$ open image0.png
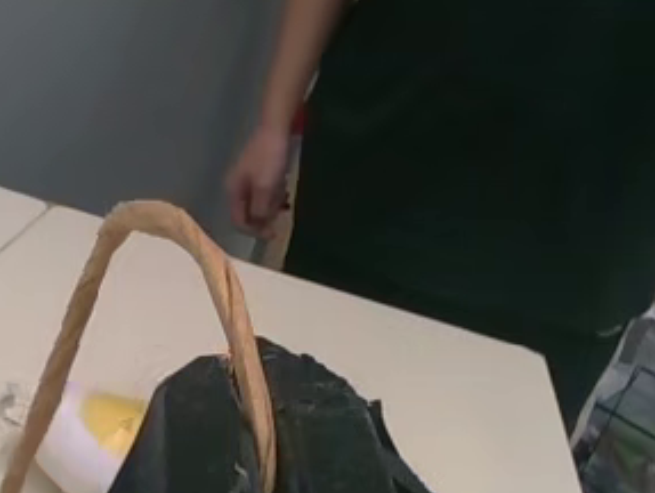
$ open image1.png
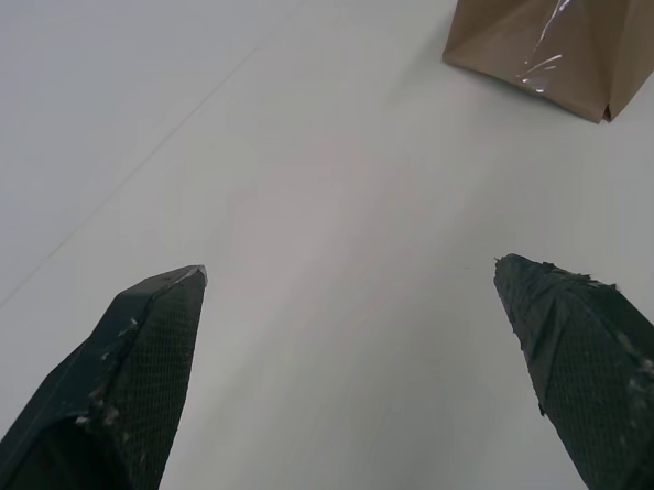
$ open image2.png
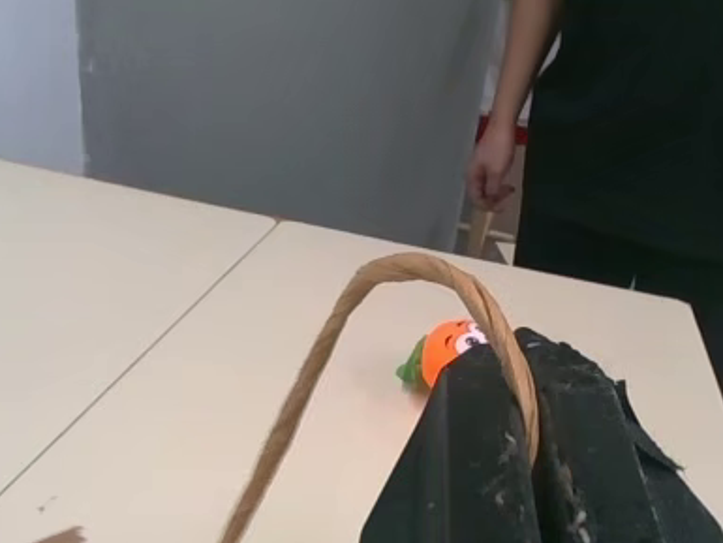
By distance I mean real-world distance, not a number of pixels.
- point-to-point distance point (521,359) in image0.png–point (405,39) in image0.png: 32.4 cm
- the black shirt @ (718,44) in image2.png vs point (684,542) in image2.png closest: point (684,542) in image2.png
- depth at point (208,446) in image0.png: 7.0 cm
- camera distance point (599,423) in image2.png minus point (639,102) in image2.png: -80.6 cm
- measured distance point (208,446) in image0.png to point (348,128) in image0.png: 84.6 cm
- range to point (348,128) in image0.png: 90.6 cm
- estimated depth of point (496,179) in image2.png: 99.6 cm
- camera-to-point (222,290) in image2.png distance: 59.3 cm
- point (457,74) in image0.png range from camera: 86.9 cm
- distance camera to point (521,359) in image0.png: 73.6 cm
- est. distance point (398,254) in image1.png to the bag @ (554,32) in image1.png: 16.3 cm
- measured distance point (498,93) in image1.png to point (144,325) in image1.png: 27.2 cm
